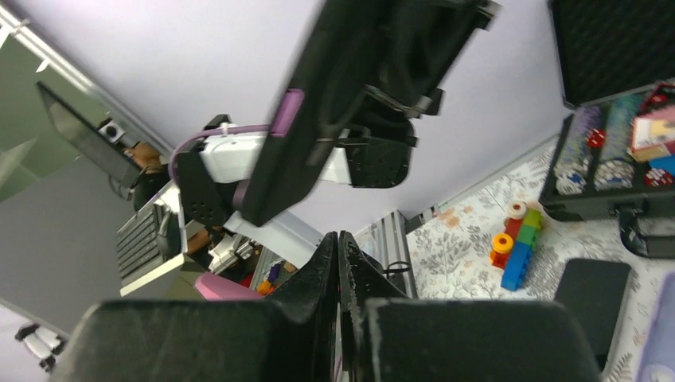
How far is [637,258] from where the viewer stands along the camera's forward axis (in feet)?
1.334

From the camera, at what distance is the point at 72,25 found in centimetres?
66.4

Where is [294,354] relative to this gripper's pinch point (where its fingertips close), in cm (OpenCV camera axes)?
(-0.5, 0.3, -10.4)

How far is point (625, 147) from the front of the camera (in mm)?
445

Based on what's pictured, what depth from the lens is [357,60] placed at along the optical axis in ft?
0.466

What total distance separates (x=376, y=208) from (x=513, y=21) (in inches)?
18.94

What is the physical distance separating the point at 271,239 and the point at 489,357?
0.473 meters

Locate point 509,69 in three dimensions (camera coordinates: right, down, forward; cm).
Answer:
(33.2, -24.6, 67.0)

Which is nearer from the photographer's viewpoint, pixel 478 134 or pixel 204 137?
pixel 204 137

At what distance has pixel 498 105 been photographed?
708 mm

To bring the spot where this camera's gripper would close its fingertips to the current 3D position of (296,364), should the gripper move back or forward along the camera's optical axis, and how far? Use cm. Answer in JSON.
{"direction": "back", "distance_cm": 10.2}

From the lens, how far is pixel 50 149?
2404mm

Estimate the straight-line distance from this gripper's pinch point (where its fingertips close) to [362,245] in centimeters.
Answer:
70.7

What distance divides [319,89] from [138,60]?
0.733 meters

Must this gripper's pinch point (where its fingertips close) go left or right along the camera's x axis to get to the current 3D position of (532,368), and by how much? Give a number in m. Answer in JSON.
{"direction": "right", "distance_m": 0.018}

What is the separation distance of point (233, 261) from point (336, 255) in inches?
56.16

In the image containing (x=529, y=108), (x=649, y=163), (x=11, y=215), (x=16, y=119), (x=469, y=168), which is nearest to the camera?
(x=649, y=163)

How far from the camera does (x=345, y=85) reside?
14.5 cm

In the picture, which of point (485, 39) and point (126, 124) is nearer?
point (485, 39)

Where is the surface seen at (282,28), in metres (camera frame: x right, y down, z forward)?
(-0.110, -0.317, 0.651)

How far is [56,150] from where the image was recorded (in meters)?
2.400

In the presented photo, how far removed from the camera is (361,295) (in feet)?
0.267

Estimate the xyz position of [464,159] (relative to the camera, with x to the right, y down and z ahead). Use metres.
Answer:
(0.280, -0.080, 0.777)

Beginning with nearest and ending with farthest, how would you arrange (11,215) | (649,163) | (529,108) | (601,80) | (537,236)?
(649,163) → (537,236) → (601,80) → (529,108) → (11,215)

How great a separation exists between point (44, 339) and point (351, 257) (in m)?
2.971

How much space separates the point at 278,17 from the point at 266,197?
604 millimetres

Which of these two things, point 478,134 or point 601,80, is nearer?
point 601,80
